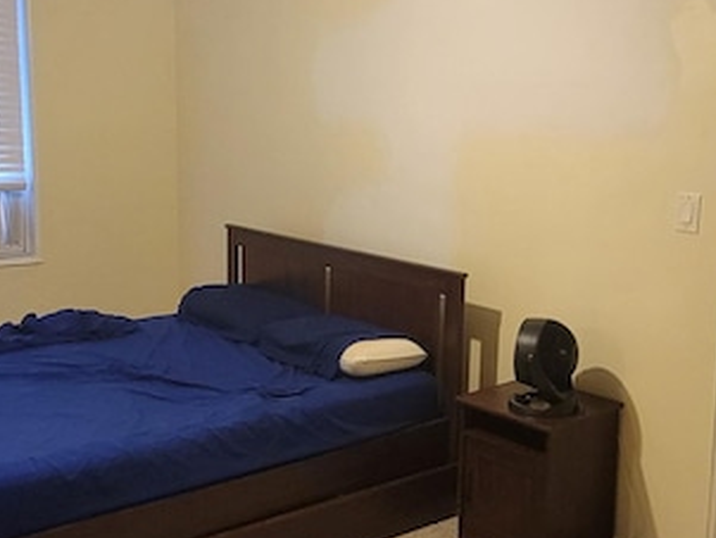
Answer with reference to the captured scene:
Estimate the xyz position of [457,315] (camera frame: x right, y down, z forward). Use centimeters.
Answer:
(39, 18, 347)

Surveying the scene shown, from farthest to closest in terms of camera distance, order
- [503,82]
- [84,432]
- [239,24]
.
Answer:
1. [239,24]
2. [503,82]
3. [84,432]

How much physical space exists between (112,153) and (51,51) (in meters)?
0.63

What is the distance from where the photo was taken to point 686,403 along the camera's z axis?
2.93 m

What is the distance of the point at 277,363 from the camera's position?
3588 mm

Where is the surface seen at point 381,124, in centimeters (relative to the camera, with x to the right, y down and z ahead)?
(10, -63, 392)

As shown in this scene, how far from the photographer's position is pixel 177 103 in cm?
521

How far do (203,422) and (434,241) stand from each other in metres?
1.35

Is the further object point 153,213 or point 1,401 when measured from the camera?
point 153,213

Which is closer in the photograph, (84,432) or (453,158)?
(84,432)

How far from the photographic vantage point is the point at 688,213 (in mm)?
2860

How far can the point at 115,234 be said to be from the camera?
5118 mm

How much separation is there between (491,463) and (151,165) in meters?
2.97

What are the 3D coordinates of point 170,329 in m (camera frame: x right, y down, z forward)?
(-0.84, 0.27, 4.02)

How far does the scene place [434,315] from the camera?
358 centimetres

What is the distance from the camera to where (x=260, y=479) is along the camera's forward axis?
291 cm

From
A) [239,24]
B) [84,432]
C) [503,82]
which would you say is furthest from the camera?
[239,24]

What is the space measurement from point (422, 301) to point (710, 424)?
1206 millimetres

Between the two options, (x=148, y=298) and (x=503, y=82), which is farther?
(x=148, y=298)

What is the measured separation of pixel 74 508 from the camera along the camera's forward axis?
2.53m

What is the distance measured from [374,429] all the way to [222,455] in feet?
2.09

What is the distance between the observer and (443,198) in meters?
3.68

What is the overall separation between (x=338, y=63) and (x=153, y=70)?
1.49 m
